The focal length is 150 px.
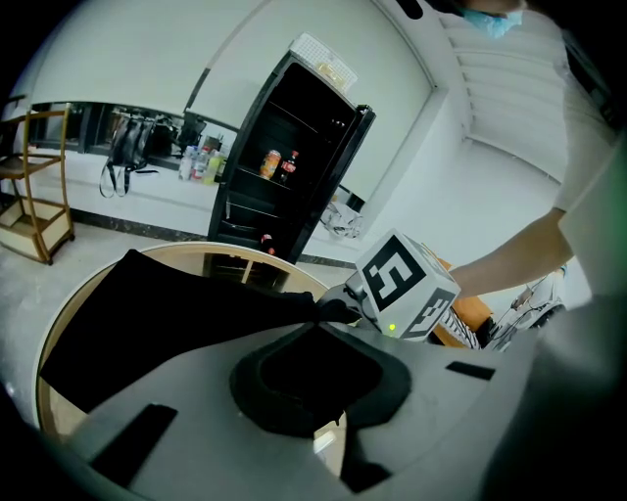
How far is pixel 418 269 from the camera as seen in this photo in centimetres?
9.6

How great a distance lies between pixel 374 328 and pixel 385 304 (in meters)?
0.043

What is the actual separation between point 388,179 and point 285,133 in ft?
4.323

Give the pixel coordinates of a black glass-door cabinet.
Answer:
[285, 176]

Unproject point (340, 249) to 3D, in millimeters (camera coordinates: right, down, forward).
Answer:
(262, 0, 1554)

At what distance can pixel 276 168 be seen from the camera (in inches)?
24.49

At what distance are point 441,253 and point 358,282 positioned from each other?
2381 mm

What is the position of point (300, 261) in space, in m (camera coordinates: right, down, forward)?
(-0.147, 0.122, 1.404)

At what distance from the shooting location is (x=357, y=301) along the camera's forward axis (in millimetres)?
169

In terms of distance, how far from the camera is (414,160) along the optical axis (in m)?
1.264

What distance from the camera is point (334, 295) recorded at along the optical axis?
0.208 meters

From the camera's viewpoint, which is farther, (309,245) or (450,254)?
(450,254)

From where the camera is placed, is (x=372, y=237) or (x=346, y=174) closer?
(x=346, y=174)

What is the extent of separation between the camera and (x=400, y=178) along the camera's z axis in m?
1.347

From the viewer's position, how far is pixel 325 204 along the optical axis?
60.8 cm

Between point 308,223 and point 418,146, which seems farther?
point 418,146

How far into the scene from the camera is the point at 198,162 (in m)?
0.673

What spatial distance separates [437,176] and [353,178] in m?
1.400
